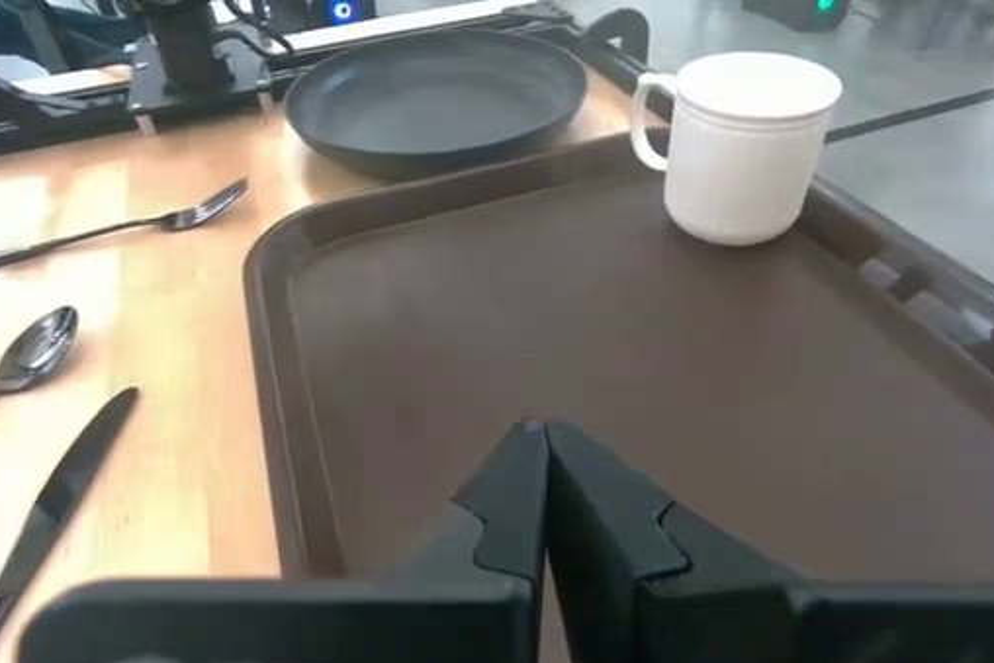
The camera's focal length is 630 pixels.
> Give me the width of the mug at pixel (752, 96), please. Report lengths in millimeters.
roughly 125 mm
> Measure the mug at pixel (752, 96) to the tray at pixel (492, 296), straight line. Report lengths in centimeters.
roughly 18.0 cm
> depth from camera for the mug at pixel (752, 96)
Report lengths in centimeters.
roughly 34.2 cm
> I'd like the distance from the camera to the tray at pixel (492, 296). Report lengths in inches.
roughly 14.7 in
